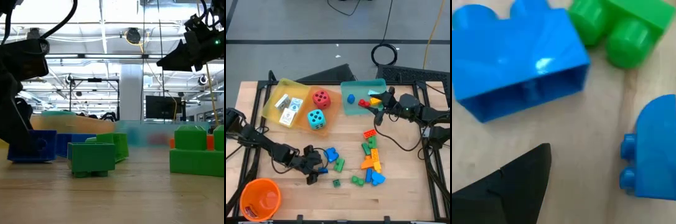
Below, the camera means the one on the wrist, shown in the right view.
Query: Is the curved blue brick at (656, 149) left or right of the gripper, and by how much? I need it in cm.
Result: right: 1.9 cm
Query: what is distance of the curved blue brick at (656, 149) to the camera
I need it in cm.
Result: around 8.3 cm
